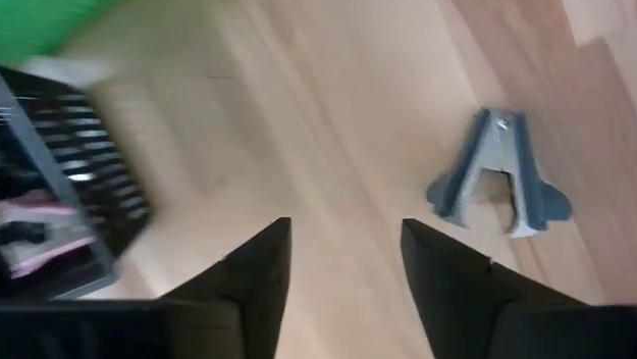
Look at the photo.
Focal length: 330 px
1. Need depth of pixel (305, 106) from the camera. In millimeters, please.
179 mm.
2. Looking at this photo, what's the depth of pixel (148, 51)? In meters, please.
0.189 m.
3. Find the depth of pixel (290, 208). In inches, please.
7.7 in.
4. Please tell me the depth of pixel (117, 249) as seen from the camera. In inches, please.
6.6 in.
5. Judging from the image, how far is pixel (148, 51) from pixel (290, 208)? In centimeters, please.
12.1 cm.
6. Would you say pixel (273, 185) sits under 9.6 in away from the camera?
Yes.
